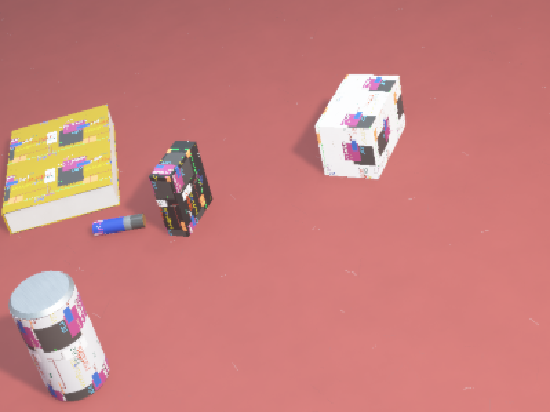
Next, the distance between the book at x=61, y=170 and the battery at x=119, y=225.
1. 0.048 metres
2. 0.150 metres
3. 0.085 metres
2

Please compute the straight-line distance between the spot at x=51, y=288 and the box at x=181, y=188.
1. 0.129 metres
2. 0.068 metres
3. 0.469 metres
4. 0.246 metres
4

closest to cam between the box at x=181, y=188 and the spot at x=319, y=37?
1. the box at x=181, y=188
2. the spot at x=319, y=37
1

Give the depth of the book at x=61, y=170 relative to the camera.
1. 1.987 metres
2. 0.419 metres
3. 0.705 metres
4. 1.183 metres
4

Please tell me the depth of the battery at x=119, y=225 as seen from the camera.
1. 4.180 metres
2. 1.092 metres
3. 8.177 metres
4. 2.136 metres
2

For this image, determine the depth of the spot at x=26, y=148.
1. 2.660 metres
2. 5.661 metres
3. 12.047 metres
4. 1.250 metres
4

